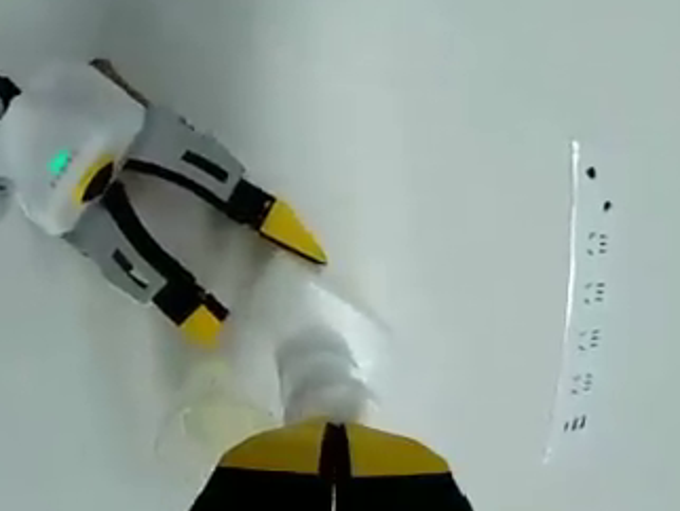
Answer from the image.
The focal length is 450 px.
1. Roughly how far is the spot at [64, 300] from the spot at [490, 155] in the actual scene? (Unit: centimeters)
Around 32.8 cm.
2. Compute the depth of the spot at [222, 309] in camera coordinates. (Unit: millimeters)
250 mm, roughly.
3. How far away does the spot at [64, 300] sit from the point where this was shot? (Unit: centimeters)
Roughly 27.4 cm.
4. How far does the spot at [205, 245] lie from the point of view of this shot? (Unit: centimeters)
The depth is 28.5 cm.
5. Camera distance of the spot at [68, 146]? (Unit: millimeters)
It's 156 mm away.
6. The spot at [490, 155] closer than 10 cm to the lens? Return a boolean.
false
